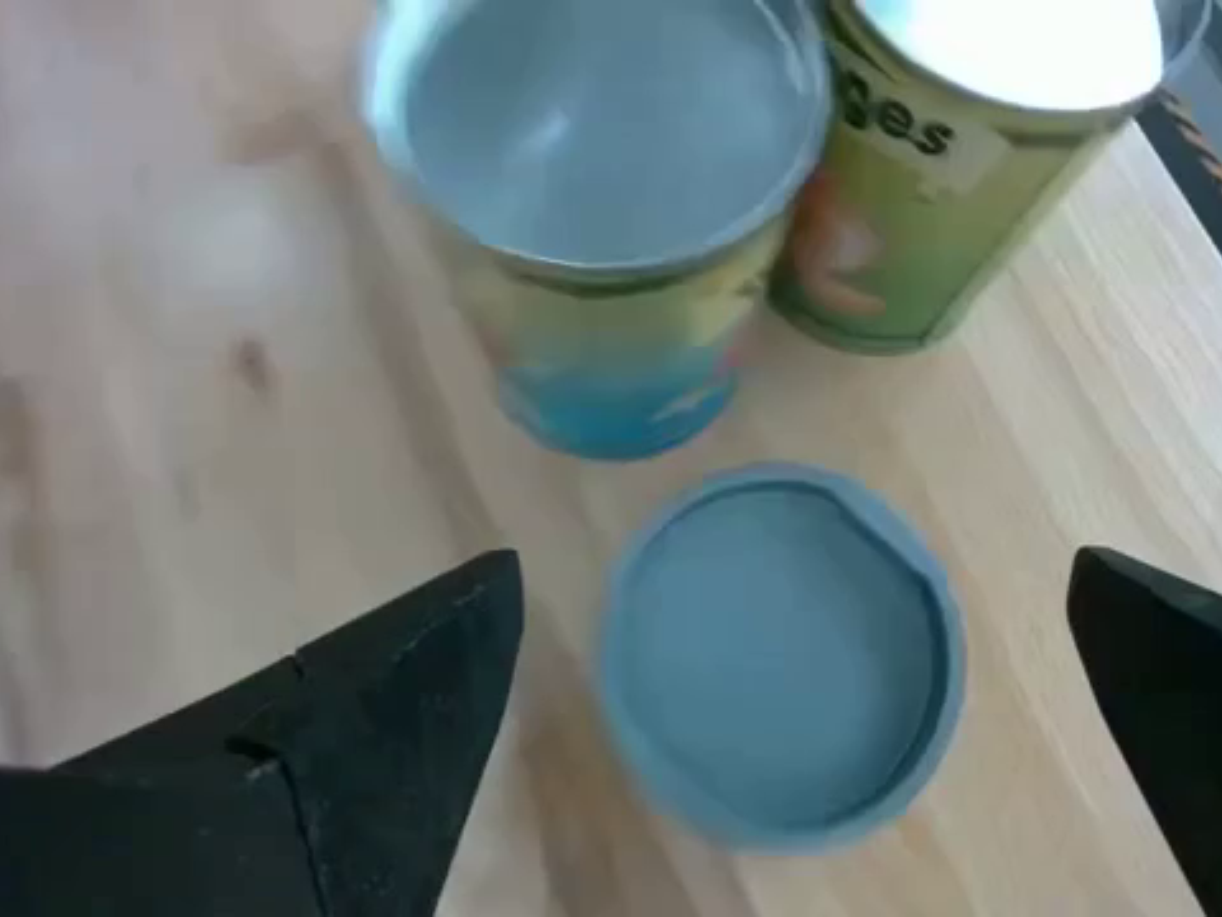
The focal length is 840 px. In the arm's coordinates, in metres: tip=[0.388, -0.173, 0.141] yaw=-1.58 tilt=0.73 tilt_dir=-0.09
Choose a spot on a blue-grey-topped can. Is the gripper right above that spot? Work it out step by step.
Blue-grey-topped can: pixel (782, 648)
Where the gripper would land: (784, 641)
Error right in the picture: about -0.001 m
Error up in the picture: about -0.001 m
Picture right, in the arm's axes = (cos(yaw), sin(yaw)) = (cos(-1.58), sin(-1.58)) = (-0.009, -1.000)
Picture up, in the arm's axes = (-sin(yaw), cos(yaw)) = (1.000, -0.009)
Move = error right * picture right + error up * picture up = -0.001 * (-0.009, -1.000) + (-0.001) * (1.000, -0.009) = (-0.001, 0.001) m
New position = tip + move = (0.388, -0.173) + (-0.001, 0.001) = (0.387, -0.172) m
Length of the move = sqrt((-0.001)^2 + 0.001^2) = 0.001 m
Lined up (within 0.02 m)? 0.001 < 0.02, so yes
